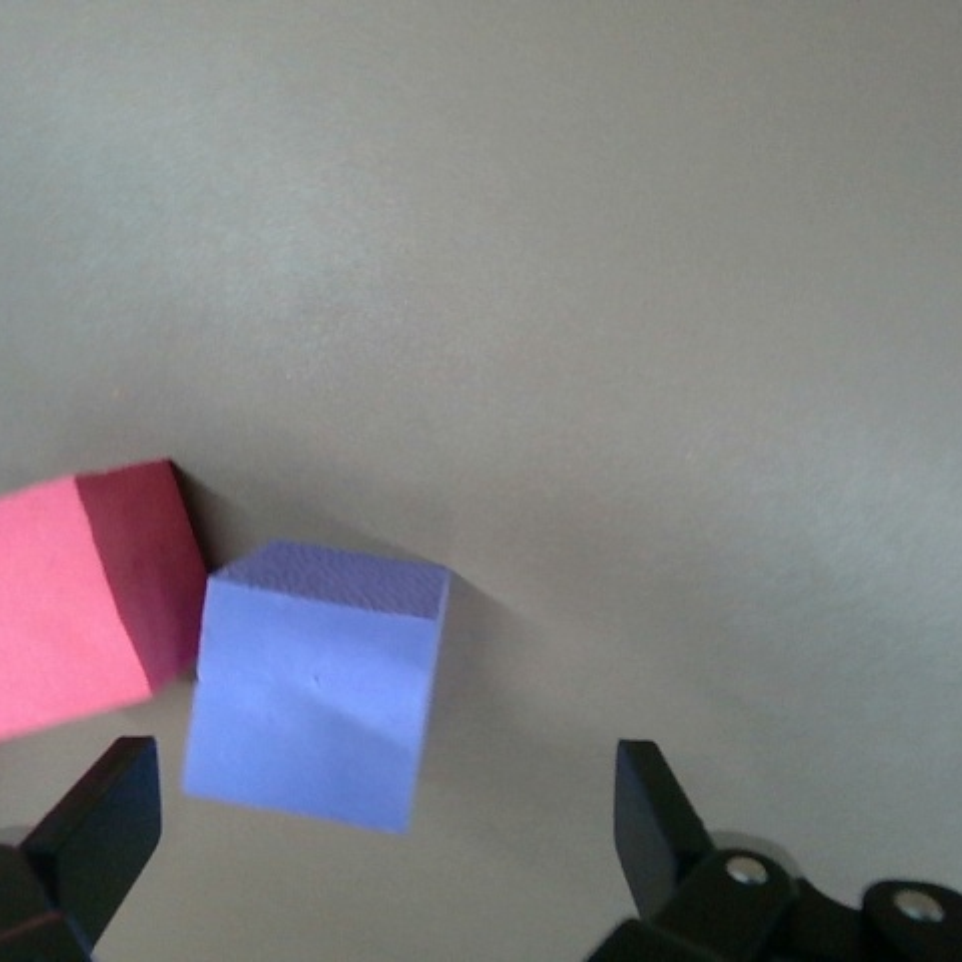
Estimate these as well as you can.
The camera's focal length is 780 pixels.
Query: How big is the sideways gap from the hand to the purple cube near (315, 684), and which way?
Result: 0.020 m left.
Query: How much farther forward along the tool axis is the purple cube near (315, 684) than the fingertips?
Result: 0.036 m.
